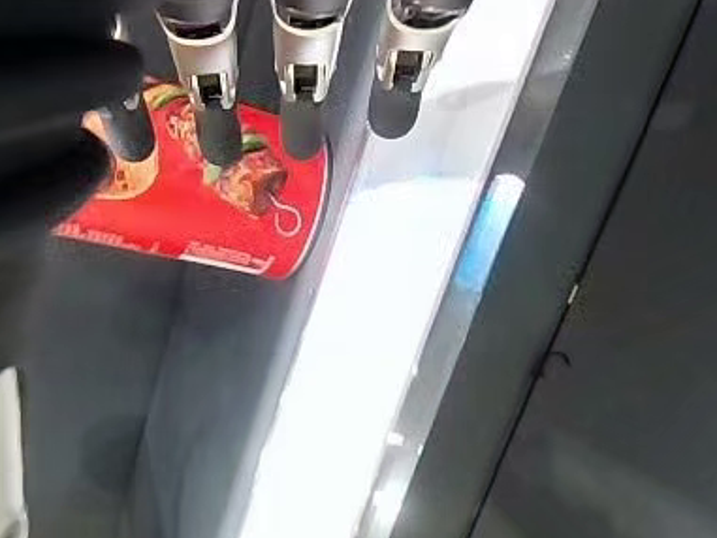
> how far away is the spot at [294, 183] from the camera in this shot
A. 20.5 centimetres
B. 36.3 centimetres
A.
> how far away is the spot at [541, 94] from the camera in this shot
A. 22.8 centimetres
B. 14.6 centimetres
C. 55.7 centimetres
D. 35.7 centimetres
B.
> how far away is the spot at [98, 427] from the camera in this shot
A. 45.8 centimetres
B. 96.7 centimetres
A.
> how far away is the spot at [371, 459] from the camera in this shot
A. 17.5 centimetres
B. 34.6 centimetres
C. 68.5 centimetres
D. 8.9 centimetres
A.
> how far away is the spot at [631, 433] from the camera in this shot
A. 86.2 centimetres
B. 43.2 centimetres
C. 21.7 centimetres
D. 10.9 centimetres
C.
